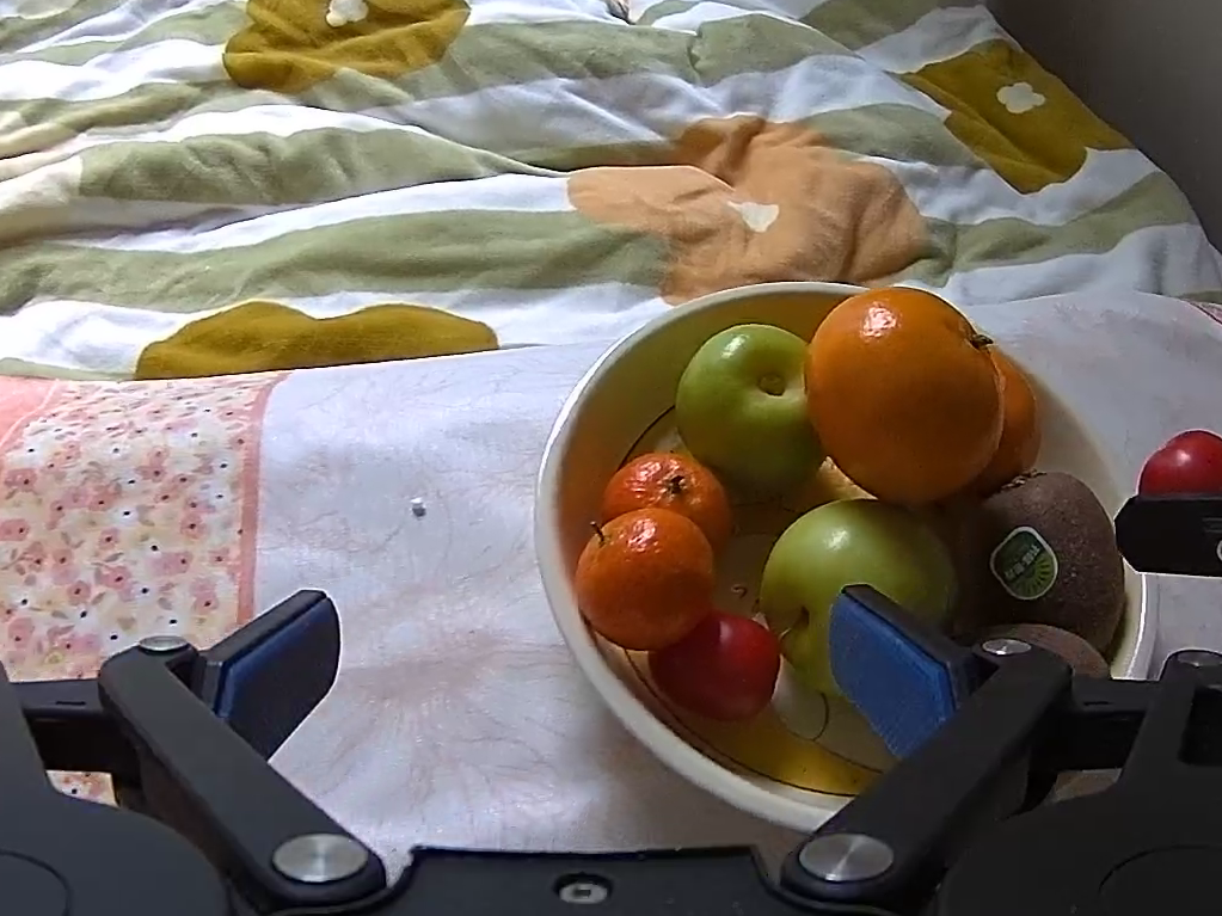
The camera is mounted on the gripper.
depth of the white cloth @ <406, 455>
The white cloth @ <406, 455> sits about 303 millimeters away.

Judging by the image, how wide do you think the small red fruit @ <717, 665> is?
Something like 34 millimeters.

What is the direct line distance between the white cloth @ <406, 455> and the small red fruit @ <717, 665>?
The distance is about 133 millimeters.

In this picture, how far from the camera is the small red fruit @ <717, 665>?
About 226 millimeters.

